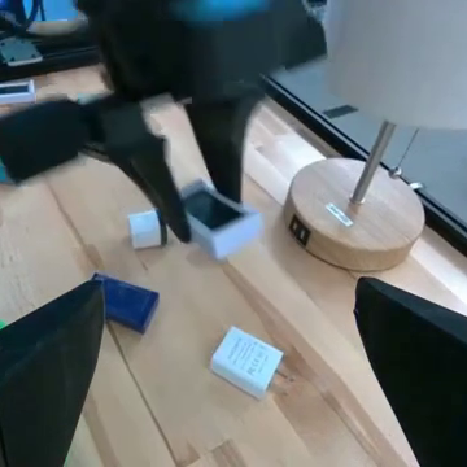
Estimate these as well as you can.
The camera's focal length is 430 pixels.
[request] If a robot misplaced the dark blue block at (131, 302) onto the white block at (247, 358)'s location, which direction in the image fixes it, left or right?
[A] right [B] left
[reply] B
[request] Would it be a mistake to describe the dark blue block at (131, 302) as being to the right of the white cylinder at (433, 64) in this photo?
[A] yes [B] no
[reply] A
[request] If the arm was aimed at the white cylinder at (433, 64) but stopped at the white block at (247, 358), on which side of its target did it miss, left or right?
[A] right [B] left
[reply] B
